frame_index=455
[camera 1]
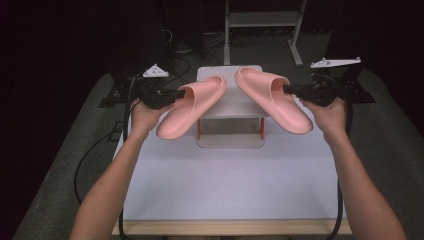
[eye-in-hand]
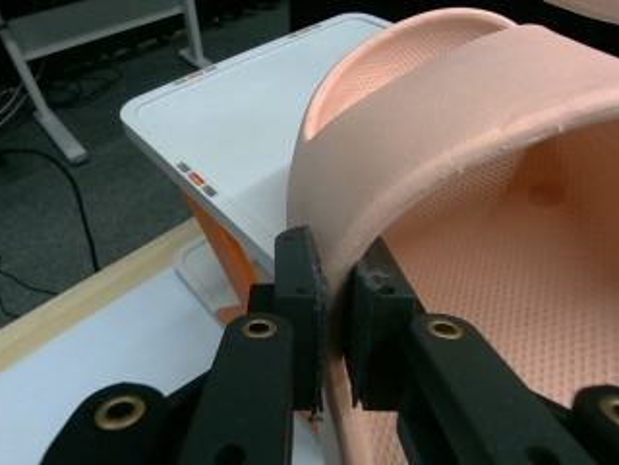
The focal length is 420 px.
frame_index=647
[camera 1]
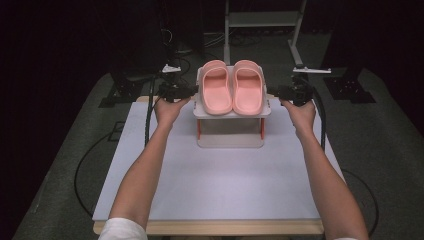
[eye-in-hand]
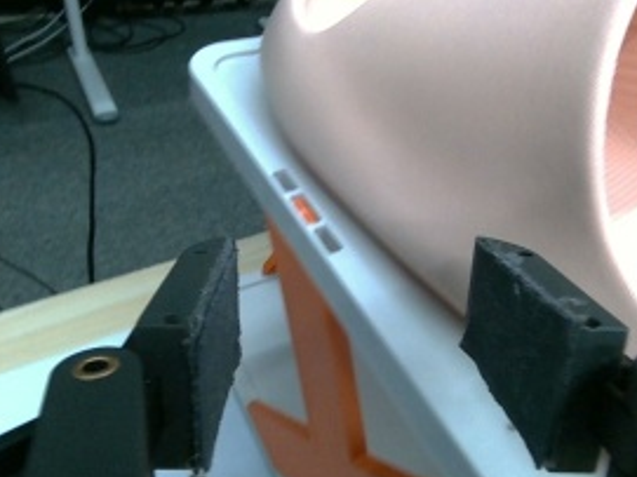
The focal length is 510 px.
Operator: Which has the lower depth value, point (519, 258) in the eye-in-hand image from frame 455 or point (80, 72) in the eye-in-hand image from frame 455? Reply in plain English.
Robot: Looks like point (519, 258) in the eye-in-hand image from frame 455.
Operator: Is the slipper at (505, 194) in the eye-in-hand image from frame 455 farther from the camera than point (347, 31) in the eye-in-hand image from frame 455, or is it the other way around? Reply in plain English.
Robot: That's point (347, 31) in the eye-in-hand image from frame 455.
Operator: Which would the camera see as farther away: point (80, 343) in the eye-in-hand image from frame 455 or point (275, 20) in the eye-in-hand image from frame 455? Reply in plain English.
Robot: The farther one is point (275, 20) in the eye-in-hand image from frame 455.
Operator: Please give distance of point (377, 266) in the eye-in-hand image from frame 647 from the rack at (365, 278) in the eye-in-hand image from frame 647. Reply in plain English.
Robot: Approximately 0.2 in.
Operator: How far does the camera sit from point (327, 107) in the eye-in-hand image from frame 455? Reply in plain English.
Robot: Estimated at 6.4 in.
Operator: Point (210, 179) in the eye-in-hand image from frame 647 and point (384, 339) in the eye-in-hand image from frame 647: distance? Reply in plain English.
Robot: Around 52.7 in.
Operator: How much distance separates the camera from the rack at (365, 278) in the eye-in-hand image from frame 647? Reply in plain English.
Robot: The camera is 5.3 in from the rack at (365, 278) in the eye-in-hand image from frame 647.
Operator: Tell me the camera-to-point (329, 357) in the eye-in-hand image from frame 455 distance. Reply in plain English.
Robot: Looks like 3.6 in.
